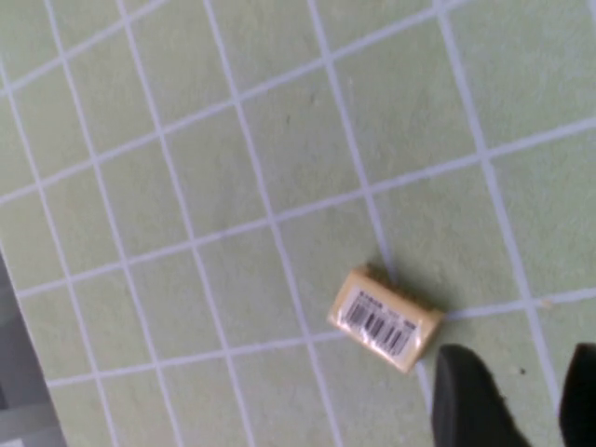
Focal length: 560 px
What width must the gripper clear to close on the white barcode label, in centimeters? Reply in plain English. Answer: About 1.4 centimeters across.
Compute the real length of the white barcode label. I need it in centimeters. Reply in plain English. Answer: Somewhere around 2.5 centimeters.
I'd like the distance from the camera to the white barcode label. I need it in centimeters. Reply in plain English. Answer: 19.0 centimeters, roughly.
